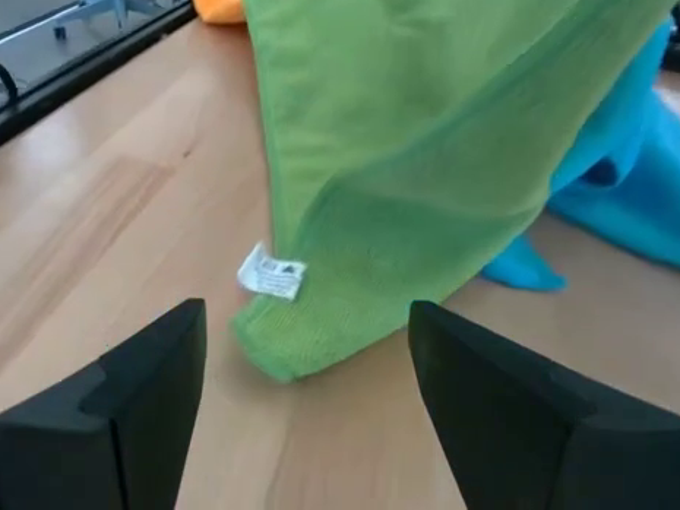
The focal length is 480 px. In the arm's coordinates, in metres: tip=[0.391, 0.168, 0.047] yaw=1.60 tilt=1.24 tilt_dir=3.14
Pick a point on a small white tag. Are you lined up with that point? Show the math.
Small white tag: at (266, 275)
Going straight down, the gripper lands at: (289, 455)
Offset right in the image ≈ -0.009 m
Offset up in the image ≈ 0.065 m
Image right, in the arm's axes = (cos(yaw), sin(yaw)) = (cos(1.60), sin(1.60)) = (-0.029, 1.000)
Image up, in the arm's axes = (-sin(yaw), cos(yaw)) = (-1.000, -0.029)
Move = offset right × image right + offset up × image up = -0.009 × (-0.029, 1.000) + 0.065 × (-1.000, -0.029) = (-0.065, -0.011) m
Goal = tip + move = (0.391, 0.168) + (-0.065, -0.011) = (0.326, 0.157) m
Distance to move = √((-0.065)² + (-0.011)²) = 0.066 m
Lined up (within 0.02 m)? 0.066 ≥ 0.02, so no
